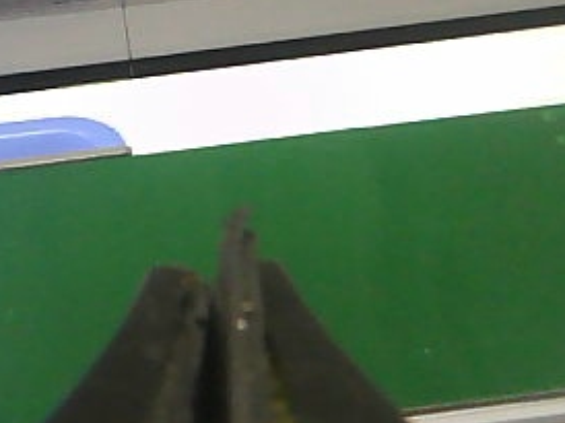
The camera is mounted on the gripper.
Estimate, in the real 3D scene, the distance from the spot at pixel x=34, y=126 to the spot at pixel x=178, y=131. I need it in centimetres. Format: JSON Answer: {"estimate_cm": 8.6}
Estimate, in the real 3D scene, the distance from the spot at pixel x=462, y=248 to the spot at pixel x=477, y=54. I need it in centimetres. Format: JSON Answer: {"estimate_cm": 26.0}
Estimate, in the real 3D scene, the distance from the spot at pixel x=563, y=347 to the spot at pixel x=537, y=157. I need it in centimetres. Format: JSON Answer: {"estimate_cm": 10.2}
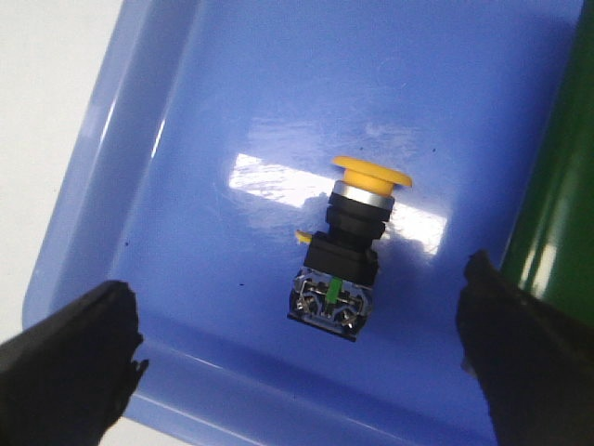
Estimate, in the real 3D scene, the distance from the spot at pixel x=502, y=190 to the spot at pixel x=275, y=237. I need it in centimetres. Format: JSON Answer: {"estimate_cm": 11.5}
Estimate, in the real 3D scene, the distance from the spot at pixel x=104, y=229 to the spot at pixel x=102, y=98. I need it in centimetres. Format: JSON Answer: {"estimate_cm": 6.5}
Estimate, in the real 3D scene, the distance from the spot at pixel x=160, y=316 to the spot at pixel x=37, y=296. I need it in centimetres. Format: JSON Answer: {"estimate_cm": 5.8}
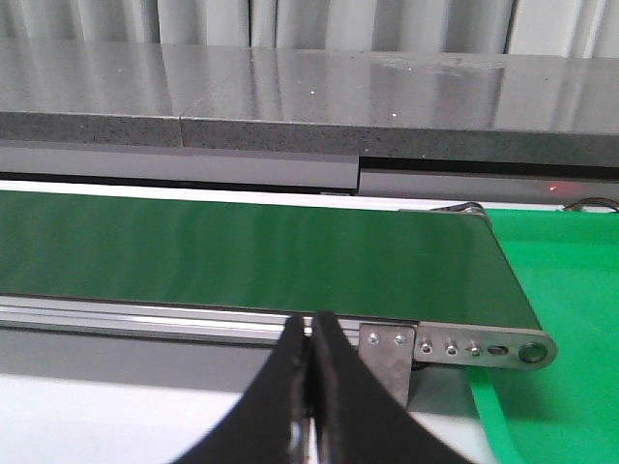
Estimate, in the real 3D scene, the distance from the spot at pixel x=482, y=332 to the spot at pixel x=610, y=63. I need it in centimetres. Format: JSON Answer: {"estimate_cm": 95.8}
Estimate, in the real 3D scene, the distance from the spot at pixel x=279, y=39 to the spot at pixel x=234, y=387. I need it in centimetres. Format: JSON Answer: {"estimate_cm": 90.8}
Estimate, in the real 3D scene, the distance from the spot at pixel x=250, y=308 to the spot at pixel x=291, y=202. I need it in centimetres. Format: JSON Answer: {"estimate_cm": 30.1}
